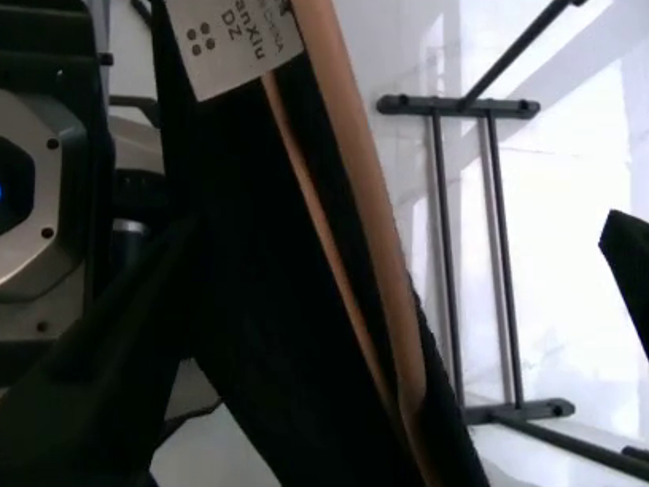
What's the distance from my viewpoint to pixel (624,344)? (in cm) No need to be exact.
97
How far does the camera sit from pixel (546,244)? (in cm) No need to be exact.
98
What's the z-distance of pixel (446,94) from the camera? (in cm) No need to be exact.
99
